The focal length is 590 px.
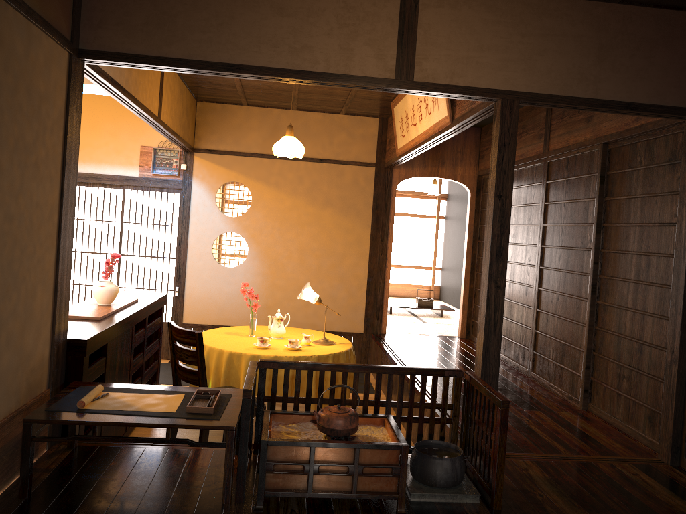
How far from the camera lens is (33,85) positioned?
2588 mm

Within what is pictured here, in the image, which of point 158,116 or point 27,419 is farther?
point 158,116

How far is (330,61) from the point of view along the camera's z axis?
3.18m

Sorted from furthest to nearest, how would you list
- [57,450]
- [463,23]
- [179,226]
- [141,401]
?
[179,226]
[463,23]
[57,450]
[141,401]

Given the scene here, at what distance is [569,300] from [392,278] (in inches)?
430

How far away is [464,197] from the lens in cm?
1040

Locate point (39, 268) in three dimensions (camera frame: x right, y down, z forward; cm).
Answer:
(-142, 13, 278)

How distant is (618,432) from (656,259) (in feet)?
3.89

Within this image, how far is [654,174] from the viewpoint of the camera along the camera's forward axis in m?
3.86

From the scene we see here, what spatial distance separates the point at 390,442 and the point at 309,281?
4407mm

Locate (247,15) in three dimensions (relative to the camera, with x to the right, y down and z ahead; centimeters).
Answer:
(-50, -118, 313)

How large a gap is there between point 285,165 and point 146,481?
15.6ft

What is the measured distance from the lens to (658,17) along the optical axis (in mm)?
3354

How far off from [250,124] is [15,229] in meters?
4.67

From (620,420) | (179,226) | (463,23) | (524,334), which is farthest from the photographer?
(179,226)

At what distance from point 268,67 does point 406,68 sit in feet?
2.43

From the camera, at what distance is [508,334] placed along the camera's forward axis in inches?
237

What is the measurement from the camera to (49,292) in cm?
292

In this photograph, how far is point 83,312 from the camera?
3.94m

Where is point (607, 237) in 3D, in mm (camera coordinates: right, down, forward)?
(1947, -14, 4375)

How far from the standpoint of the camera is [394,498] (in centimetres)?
258

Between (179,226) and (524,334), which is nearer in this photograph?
(524,334)

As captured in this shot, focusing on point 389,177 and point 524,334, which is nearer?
point 524,334
